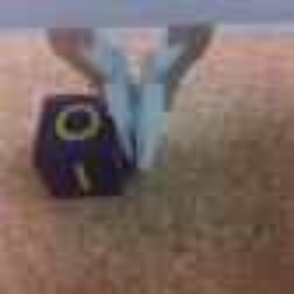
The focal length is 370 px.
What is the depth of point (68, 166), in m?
0.155
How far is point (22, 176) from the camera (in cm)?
18.8
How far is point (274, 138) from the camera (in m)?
0.198
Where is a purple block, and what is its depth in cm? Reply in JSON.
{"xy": [78, 152], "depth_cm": 15.1}
